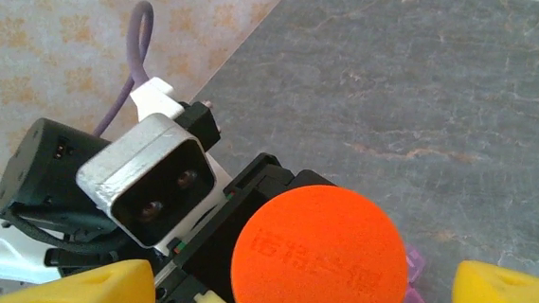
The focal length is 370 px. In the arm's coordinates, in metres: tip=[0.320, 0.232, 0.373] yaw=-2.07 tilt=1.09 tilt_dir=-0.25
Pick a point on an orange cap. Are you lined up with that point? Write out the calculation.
Orange cap: at (319, 262)
Going straight down, the gripper lands at: (313, 282)
Offset right in the picture ≈ 0.002 m
Offset up in the picture ≈ 0.005 m
Picture right, in the arm's axes = (cos(yaw), sin(yaw)) = (cos(-2.07), sin(-2.07)) = (-0.479, -0.878)
Picture up, in the arm's axes = (-sin(yaw), cos(yaw)) = (0.878, -0.479)
Move = offset right × picture right + offset up × picture up = 0.002 × (-0.479, -0.878) + 0.005 × (0.878, -0.479) = (0.003, -0.004) m
New position = tip + move = (0.320, 0.232) + (0.003, -0.004) = (0.323, 0.228) m
Length of the move = √(0.003² + (-0.004)²) = 0.005 m
Lined up (within 0.02 m)? 0.005 < 0.02, so yes
